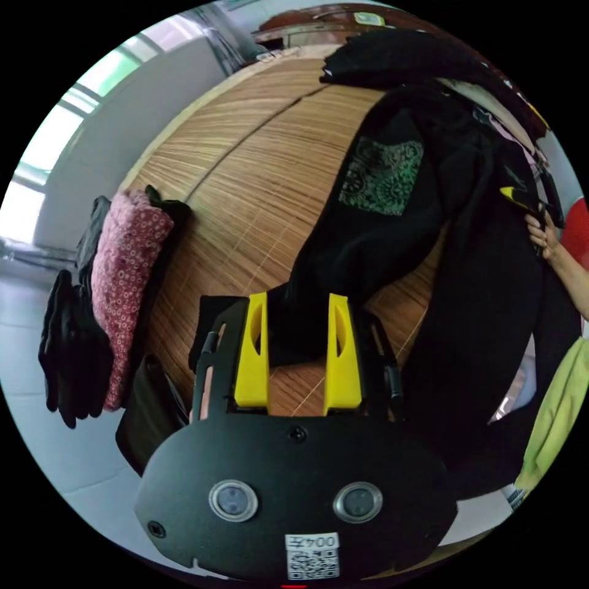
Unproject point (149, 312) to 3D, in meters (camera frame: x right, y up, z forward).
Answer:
(-0.352, -0.029, 0.327)

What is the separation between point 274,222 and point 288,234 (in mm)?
34

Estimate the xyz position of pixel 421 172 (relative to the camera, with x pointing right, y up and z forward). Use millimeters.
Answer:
(206, 210, 192)

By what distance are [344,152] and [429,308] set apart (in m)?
0.313

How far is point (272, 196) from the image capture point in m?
0.275

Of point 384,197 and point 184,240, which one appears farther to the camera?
point 184,240

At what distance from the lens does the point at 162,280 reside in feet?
1.073

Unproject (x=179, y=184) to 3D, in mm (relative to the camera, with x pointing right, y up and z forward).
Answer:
(-326, 324, 352)

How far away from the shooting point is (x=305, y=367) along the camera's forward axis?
240 millimetres

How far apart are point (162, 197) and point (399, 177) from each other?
59.6 centimetres

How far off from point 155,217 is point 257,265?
22.5 centimetres

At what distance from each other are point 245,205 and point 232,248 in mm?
87

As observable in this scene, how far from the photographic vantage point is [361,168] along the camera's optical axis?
22.9 cm

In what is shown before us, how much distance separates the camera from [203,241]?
11.94 inches

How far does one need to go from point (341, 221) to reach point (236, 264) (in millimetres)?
182

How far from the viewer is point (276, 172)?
0.279 meters

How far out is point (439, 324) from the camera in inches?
7.48

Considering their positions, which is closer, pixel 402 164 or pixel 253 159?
pixel 402 164

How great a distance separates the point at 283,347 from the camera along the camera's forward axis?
0.775 ft

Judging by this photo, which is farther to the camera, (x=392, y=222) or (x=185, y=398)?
(x=185, y=398)

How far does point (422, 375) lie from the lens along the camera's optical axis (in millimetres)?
192
